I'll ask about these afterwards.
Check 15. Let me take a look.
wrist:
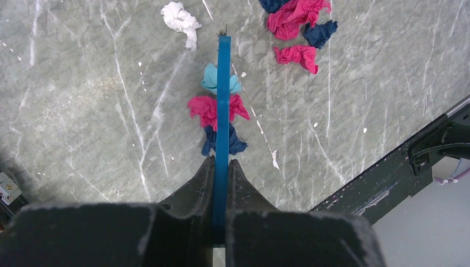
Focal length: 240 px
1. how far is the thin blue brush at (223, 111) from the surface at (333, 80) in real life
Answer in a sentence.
The surface at (333, 80) and the thin blue brush at (223, 111) sit about 29.8 centimetres from each other.
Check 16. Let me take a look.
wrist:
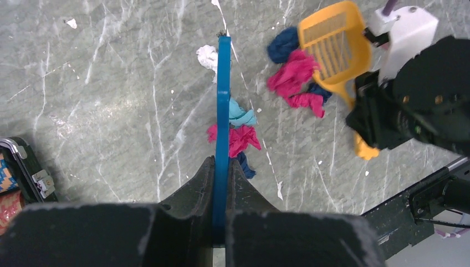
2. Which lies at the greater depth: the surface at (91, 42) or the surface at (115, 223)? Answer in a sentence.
Seen from the camera, of the surface at (91, 42) and the surface at (115, 223) the further one is the surface at (91, 42).
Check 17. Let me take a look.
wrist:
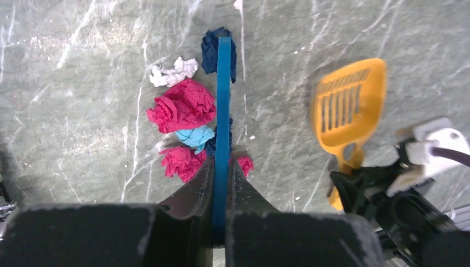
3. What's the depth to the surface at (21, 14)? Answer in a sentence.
Measured from the camera, the surface at (21, 14) is 21.4 centimetres away.
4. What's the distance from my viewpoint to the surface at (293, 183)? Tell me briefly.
The depth of the surface at (293, 183) is 37.6 centimetres.
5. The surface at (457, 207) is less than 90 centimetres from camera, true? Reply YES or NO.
YES
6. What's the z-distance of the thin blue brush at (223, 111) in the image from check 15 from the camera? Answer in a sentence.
The depth of the thin blue brush at (223, 111) in the image from check 15 is 12.4 centimetres.
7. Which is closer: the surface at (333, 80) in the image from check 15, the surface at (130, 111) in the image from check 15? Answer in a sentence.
Measured from the camera, the closer of the surface at (333, 80) in the image from check 15 and the surface at (130, 111) in the image from check 15 is the surface at (130, 111) in the image from check 15.
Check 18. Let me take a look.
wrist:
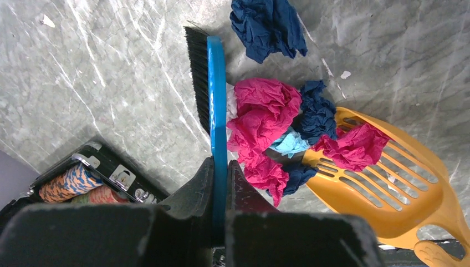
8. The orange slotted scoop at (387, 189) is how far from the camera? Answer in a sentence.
As far as I can tell, the orange slotted scoop at (387, 189) is 24.4 centimetres from the camera.
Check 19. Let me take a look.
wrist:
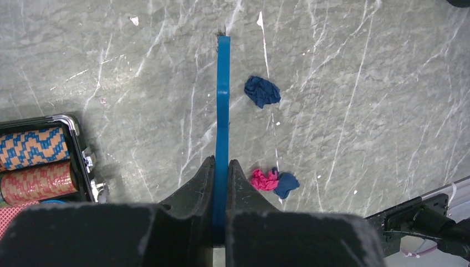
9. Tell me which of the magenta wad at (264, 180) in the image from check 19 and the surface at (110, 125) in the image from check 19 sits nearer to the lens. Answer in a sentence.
Depth-wise, of the magenta wad at (264, 180) in the image from check 19 and the surface at (110, 125) in the image from check 19, the nearer is the surface at (110, 125) in the image from check 19.
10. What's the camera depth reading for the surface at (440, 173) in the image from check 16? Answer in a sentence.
The distance between the camera and the surface at (440, 173) in the image from check 16 comes out to 49.6 centimetres.
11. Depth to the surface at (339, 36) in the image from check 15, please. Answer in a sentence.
The z-distance from the camera to the surface at (339, 36) in the image from check 15 is 35.4 centimetres.
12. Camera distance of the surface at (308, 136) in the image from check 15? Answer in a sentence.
The camera sees the surface at (308, 136) in the image from check 15 at a depth of 37.4 centimetres.
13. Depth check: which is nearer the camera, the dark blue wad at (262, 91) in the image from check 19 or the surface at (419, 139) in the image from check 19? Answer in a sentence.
Comparing the dark blue wad at (262, 91) in the image from check 19 and the surface at (419, 139) in the image from check 19, the smaller distance from the camera belongs to the dark blue wad at (262, 91) in the image from check 19.
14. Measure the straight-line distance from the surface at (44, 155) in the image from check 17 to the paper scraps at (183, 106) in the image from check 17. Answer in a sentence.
The distance from the surface at (44, 155) in the image from check 17 to the paper scraps at (183, 106) in the image from check 17 is 16.4 centimetres.
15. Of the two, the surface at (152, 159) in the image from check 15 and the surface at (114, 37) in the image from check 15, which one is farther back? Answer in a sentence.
When the surface at (152, 159) in the image from check 15 and the surface at (114, 37) in the image from check 15 are compared by camera distance, the farther is the surface at (152, 159) in the image from check 15.
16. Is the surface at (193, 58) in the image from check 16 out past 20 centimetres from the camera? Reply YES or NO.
YES
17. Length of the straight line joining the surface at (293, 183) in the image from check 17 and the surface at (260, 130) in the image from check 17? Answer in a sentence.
Measured in 3D, the distance from the surface at (293, 183) in the image from check 17 to the surface at (260, 130) in the image from check 17 is 11.1 centimetres.
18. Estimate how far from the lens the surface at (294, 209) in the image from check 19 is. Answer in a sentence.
The estimated depth of the surface at (294, 209) in the image from check 19 from the camera is 45.6 centimetres.
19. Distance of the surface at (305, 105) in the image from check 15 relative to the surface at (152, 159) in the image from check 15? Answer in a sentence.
In the real scene, the surface at (152, 159) in the image from check 15 and the surface at (305, 105) in the image from check 15 are separated by 23.0 centimetres, point to point.
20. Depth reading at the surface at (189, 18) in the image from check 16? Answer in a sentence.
Looking through the camera, the surface at (189, 18) in the image from check 16 is about 31.5 centimetres away.
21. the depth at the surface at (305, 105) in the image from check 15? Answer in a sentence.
From the lens, the surface at (305, 105) in the image from check 15 is about 35.9 centimetres away.
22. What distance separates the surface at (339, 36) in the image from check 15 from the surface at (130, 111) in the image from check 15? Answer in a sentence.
The Euclidean distance from the surface at (339, 36) in the image from check 15 to the surface at (130, 111) in the image from check 15 measures 31.2 centimetres.
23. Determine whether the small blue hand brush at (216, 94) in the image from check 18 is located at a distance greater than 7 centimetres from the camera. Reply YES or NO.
YES
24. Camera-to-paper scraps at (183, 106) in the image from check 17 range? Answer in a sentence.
The range from the camera to the paper scraps at (183, 106) in the image from check 17 is 25.8 centimetres.
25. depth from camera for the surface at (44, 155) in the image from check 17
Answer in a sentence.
In camera coordinates, the surface at (44, 155) in the image from check 17 has a depth of 26.3 centimetres.
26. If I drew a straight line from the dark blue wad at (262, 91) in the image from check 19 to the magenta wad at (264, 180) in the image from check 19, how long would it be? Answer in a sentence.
The Euclidean distance from the dark blue wad at (262, 91) in the image from check 19 to the magenta wad at (264, 180) in the image from check 19 measures 14.6 centimetres.
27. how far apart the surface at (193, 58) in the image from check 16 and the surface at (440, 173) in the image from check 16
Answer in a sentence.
The distance from the surface at (193, 58) in the image from check 16 to the surface at (440, 173) in the image from check 16 is 54.8 centimetres.
